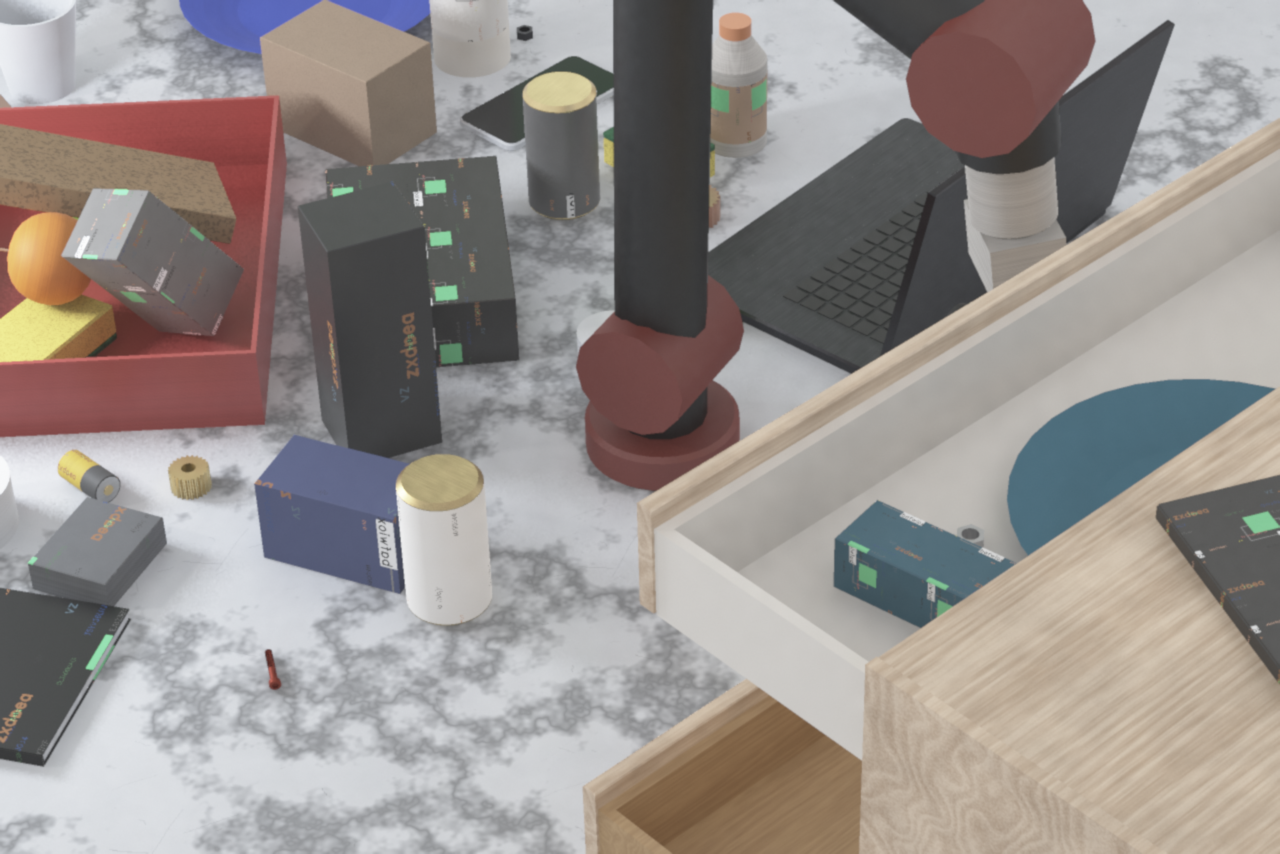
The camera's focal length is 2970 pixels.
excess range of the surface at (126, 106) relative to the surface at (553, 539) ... 0.39 meters
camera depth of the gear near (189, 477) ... 2.39 meters
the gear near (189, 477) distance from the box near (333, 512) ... 0.17 meters
